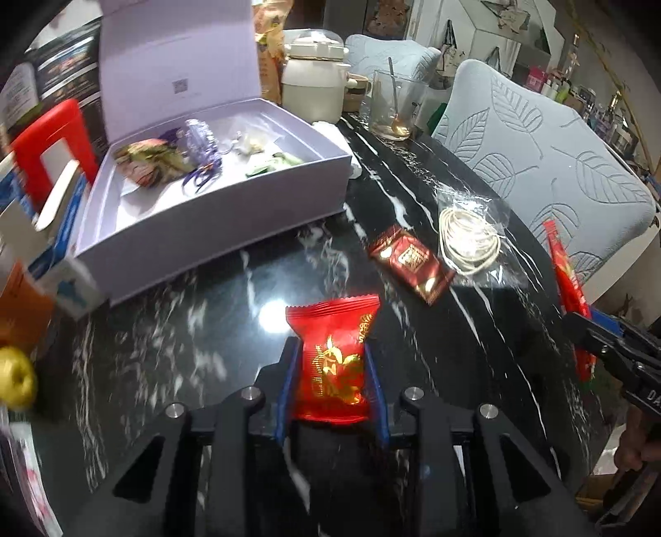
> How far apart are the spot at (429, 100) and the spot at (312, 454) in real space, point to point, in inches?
87.1 in.
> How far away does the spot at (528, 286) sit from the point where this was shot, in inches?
8.1 in.
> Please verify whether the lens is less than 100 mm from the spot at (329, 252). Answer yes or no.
No.
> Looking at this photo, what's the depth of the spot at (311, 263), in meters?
0.190 m.
